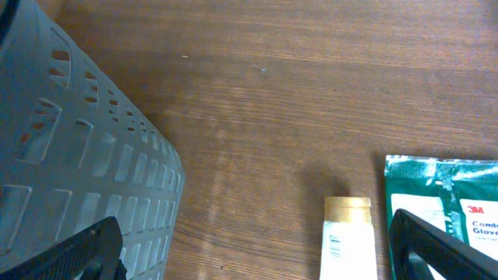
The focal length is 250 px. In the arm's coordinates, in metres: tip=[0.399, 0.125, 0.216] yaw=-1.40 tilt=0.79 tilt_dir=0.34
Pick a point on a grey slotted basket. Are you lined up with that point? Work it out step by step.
Grey slotted basket: at (90, 168)
Spot straight below the gripper: (278, 226)
Gap right in the image ≈ -0.099 m
Gap up in the image ≈ 0.032 m
Image right, in the arm's axes = (cos(yaw), sin(yaw)) = (cos(-1.40), sin(-1.40)) = (0.170, -0.985)
Image up, in the arm's axes = (-sin(yaw), cos(yaw)) = (0.985, 0.170)
Move = gap right * image right + gap up * image up = -0.099 * (0.170, -0.985) + 0.032 * (0.985, 0.170) = (0.015, 0.103) m
Target = tip + move = (0.399, 0.125) + (0.015, 0.103) = (0.414, 0.228) m
Distance to move = sqrt(0.015^2 + 0.103^2) = 0.104 m
Lined up (within 0.02 m)? 0.104 >= 0.02, so no
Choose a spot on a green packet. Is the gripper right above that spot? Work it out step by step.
Green packet: at (443, 189)
Spot straight below the gripper: (278, 226)
Gap right in the image ≈ 0.186 m
Gap up in the image ≈ 0.041 m
Image right, in the arm's axes = (cos(yaw), sin(yaw)) = (cos(-1.40), sin(-1.40)) = (0.170, -0.985)
Image up, in the arm's axes = (-sin(yaw), cos(yaw)) = (0.985, 0.170)
Move = gap right * image right + gap up * image up = 0.186 * (0.170, -0.985) + 0.041 * (0.985, 0.170) = (0.072, -0.176) m
Target = tip + move = (0.399, 0.125) + (0.072, -0.176) = (0.471, -0.051) m
Distance to move = sqrt(0.072^2 + (-0.176)^2) = 0.190 m
Lined up (within 0.02 m)? 0.190 >= 0.02, so no
